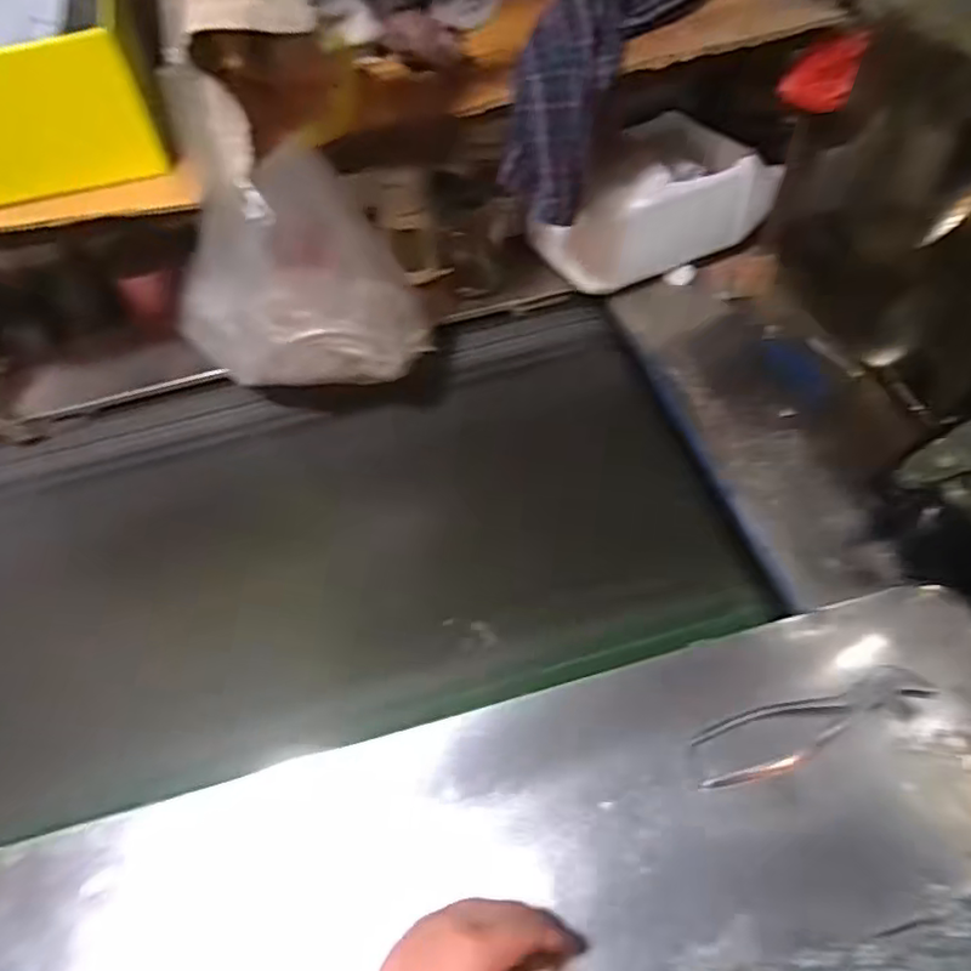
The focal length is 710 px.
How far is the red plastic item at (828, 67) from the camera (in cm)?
69.0
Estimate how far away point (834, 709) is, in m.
0.546
